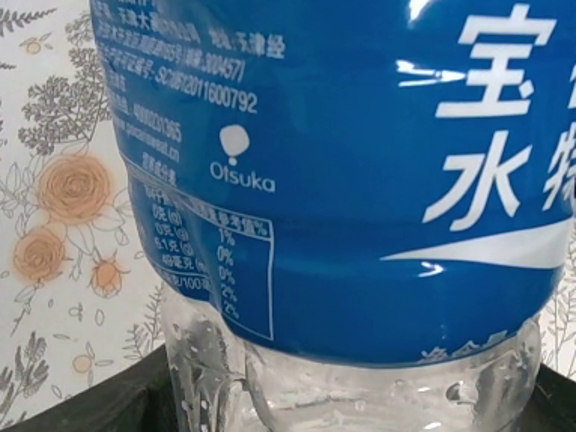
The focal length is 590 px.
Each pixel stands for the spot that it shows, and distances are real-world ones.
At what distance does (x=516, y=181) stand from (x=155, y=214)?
0.139ft

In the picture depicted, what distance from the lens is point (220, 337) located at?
2.96 inches

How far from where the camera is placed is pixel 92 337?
324mm

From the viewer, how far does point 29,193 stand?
0.34m

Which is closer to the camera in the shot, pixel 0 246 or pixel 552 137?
pixel 552 137

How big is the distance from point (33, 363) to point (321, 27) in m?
0.32

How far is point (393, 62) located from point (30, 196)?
329 mm

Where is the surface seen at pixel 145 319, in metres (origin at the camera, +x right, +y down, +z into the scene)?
(-0.077, 0.057, 0.326)

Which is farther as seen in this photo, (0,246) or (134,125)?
(0,246)

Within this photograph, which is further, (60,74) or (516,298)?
(60,74)

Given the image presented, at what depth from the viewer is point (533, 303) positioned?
0.07 m

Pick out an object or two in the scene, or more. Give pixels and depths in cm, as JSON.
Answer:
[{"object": "bottle", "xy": [363, 125], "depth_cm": 5.5}]

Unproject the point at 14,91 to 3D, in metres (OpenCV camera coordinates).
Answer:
(-0.158, -0.072, 0.362)

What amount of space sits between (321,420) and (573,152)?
0.146 feet

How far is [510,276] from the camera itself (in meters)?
0.07

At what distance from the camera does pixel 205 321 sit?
0.08 m

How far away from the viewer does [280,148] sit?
0.06m

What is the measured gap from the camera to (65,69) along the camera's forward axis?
36.5cm
